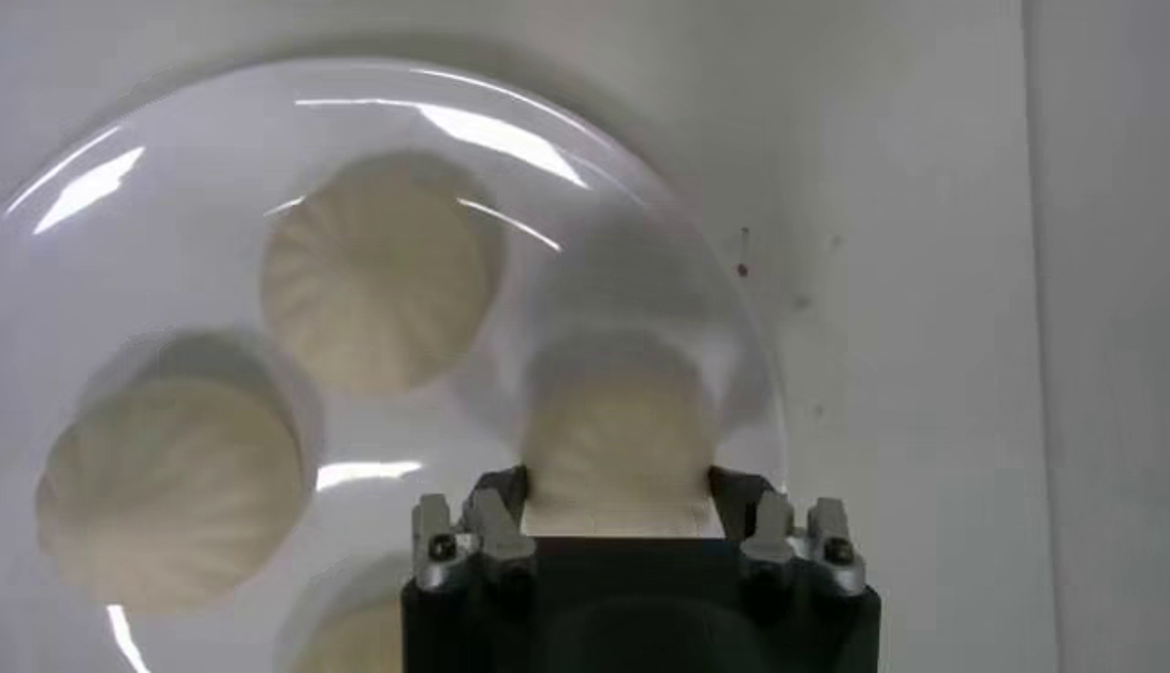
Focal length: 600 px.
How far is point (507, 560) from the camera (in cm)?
14.6
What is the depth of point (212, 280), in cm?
22.5
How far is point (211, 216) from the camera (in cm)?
22.1
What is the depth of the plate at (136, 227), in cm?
23.0
